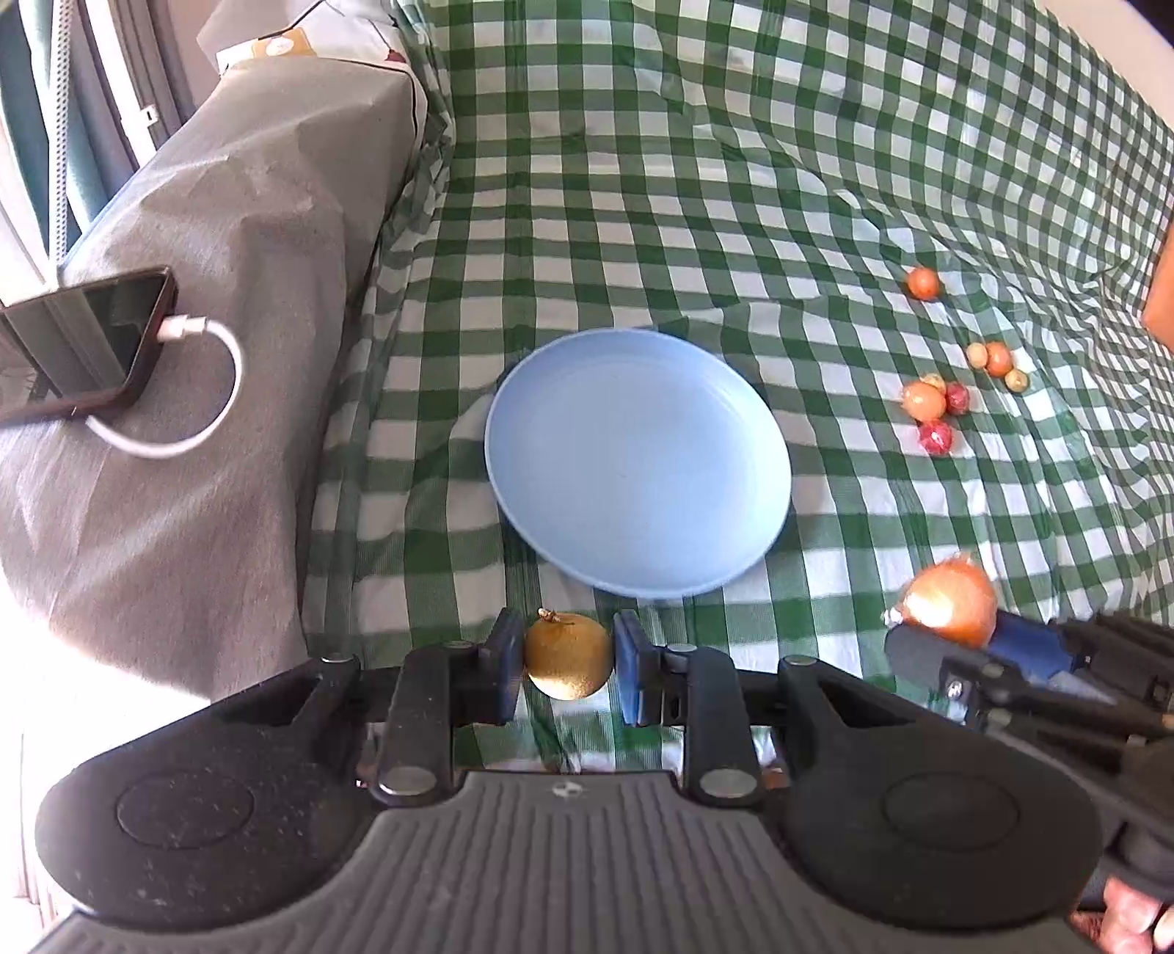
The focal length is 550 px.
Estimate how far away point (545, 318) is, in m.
0.416
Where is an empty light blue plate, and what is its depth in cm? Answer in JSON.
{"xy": [637, 461], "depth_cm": 35.8}
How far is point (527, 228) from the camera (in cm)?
46.9
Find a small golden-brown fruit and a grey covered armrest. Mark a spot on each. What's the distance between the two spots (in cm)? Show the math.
Small golden-brown fruit: pixel (569, 655), depth ~ 12.8 cm
Grey covered armrest: pixel (184, 412), depth ~ 18.6 cm
Offset in the image plane ~ 17.7 cm
Depth offset = 18.6 - 12.8 = 5.8 cm
Total distance = sqrt(offset in the image plane**2 + depth offset**2) = sqrt(17.7**2 + 5.8**2) = 18.6 cm
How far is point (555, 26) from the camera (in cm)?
43.9
